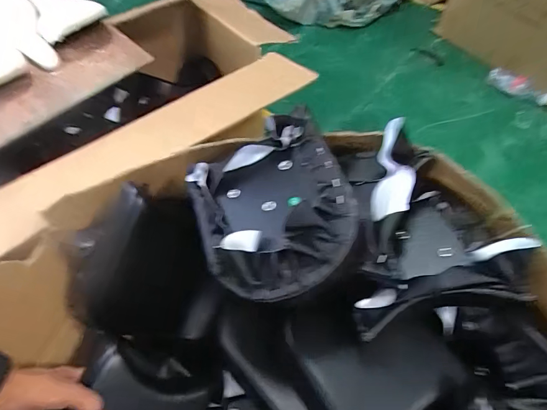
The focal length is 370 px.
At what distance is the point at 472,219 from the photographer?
43.4 centimetres

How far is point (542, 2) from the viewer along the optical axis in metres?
1.039

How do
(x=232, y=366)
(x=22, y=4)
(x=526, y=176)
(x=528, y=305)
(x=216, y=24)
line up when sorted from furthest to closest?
1. (x=526, y=176)
2. (x=216, y=24)
3. (x=22, y=4)
4. (x=232, y=366)
5. (x=528, y=305)

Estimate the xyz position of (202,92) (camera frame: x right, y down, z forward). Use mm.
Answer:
(-140, -221, 719)

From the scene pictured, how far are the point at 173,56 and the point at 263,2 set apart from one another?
0.681m

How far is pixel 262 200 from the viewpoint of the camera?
0.416m

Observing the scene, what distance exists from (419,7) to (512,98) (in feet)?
1.831

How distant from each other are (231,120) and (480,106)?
3.083 feet

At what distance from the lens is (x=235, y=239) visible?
36.3 cm

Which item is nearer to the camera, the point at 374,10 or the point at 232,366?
the point at 232,366

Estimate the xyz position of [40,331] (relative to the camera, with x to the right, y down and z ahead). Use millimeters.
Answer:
(-323, 175, 506)

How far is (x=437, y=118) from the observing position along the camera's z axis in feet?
3.974

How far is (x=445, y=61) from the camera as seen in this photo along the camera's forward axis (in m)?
1.312

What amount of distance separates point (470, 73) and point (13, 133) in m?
1.340

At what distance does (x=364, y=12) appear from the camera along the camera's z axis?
141.2 centimetres

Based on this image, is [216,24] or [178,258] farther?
[216,24]

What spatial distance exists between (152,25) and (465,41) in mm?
1039

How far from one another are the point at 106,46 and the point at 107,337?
1.857 ft

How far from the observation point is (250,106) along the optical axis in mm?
675

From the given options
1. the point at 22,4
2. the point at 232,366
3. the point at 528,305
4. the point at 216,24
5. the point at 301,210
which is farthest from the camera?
the point at 216,24

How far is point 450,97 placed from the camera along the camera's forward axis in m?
1.242

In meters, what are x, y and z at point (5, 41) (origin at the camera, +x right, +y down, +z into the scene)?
(-0.524, -0.319, 0.715)

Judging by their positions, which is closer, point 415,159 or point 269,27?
point 415,159
